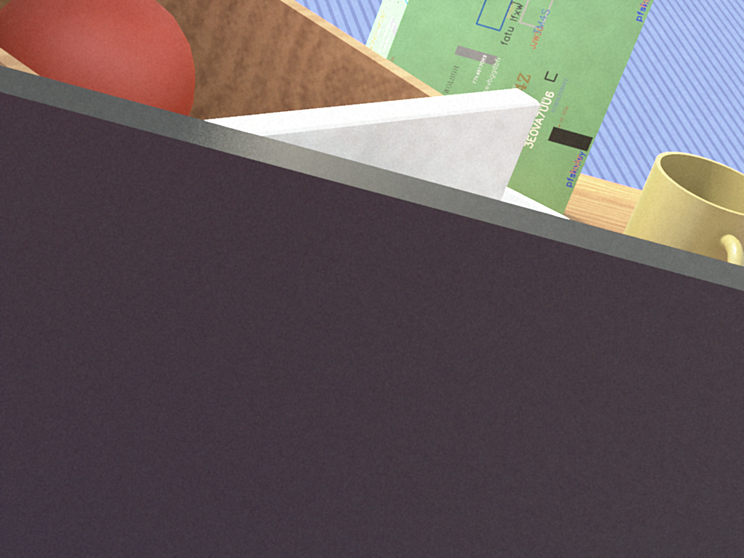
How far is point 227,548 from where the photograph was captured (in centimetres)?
79.7

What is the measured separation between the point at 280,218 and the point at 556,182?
3.335 ft

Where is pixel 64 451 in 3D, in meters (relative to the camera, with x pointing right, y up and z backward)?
(-0.094, -0.053, -0.773)

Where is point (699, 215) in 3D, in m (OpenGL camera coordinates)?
(0.209, 0.041, -1.614)

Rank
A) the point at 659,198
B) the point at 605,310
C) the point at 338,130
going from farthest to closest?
the point at 659,198 → the point at 338,130 → the point at 605,310

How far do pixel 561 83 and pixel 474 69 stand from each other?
0.202ft

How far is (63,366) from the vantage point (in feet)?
2.490

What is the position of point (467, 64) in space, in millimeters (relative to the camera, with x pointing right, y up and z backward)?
(64, 144, -1699)

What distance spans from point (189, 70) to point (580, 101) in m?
0.820

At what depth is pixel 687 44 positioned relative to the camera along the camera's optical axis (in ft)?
18.693

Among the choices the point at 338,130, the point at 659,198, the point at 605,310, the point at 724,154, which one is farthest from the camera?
the point at 724,154

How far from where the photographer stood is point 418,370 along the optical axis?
2.553 ft

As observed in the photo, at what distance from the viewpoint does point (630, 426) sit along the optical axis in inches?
31.46

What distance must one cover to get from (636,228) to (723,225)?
0.202 feet

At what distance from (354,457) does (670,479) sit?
104mm

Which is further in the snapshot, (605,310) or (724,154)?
(724,154)

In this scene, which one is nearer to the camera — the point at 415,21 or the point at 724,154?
the point at 415,21

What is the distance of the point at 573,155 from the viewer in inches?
68.62

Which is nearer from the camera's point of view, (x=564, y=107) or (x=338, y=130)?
(x=338, y=130)

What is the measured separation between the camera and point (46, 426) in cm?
76.8

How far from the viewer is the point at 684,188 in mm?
1619

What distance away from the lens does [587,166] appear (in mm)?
4733

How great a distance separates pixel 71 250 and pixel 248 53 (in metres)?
0.266
